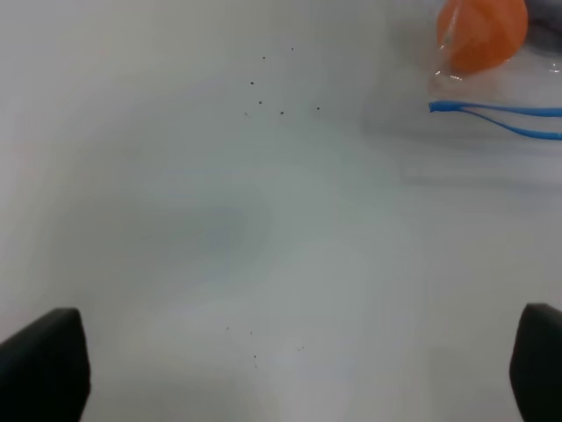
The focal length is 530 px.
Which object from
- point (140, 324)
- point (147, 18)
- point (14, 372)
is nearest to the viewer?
point (14, 372)

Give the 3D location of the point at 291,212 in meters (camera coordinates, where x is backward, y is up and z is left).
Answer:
(-0.276, 0.001, -0.003)

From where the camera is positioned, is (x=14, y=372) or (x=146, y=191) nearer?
(x=14, y=372)

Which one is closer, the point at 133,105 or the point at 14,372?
the point at 14,372

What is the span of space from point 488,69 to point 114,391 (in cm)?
28.3

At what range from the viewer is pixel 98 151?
29.1 centimetres

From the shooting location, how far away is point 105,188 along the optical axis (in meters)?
0.280

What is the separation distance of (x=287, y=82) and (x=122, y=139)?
10.2 centimetres

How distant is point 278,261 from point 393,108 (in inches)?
4.71

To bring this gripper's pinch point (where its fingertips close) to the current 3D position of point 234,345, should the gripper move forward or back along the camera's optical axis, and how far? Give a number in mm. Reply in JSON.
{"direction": "forward", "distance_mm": 118}

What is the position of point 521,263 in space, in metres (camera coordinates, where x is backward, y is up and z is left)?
(-0.264, -0.024, -0.116)

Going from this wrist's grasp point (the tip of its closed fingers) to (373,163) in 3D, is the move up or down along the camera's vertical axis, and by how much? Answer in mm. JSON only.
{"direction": "up", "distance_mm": 58}

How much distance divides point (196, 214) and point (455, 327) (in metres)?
0.139

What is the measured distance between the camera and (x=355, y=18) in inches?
13.84

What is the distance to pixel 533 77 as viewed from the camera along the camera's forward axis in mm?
334

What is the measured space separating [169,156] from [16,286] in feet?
0.324

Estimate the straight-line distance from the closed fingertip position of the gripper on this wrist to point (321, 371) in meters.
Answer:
0.121

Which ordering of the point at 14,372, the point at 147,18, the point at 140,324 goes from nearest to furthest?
1. the point at 14,372
2. the point at 140,324
3. the point at 147,18

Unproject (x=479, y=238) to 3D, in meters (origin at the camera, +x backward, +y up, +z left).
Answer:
(-0.270, -0.012, -0.098)

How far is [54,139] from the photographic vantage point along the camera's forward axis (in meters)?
0.295

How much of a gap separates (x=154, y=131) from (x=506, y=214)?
19.4cm

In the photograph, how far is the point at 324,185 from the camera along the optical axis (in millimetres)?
285

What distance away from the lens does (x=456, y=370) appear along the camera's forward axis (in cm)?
23.9

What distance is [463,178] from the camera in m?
0.293

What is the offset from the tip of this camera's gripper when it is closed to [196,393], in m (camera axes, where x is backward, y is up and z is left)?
(-0.107, -0.047, 0.042)

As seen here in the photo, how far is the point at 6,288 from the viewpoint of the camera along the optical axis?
0.255 metres
